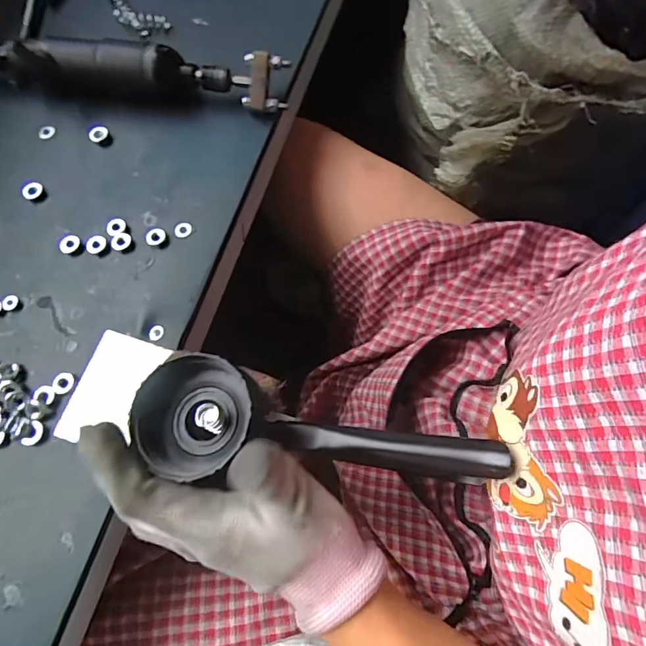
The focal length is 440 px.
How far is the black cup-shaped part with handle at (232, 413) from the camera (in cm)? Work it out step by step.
Edges: (130, 443), (504, 443)
Actual size ≈ 20.8 cm
Apparent size = 504 - 130 = 374 px
Distance from the camera = focal length × actual size / apparent size = 440 × 20.8 / 374 = 24.5 cm
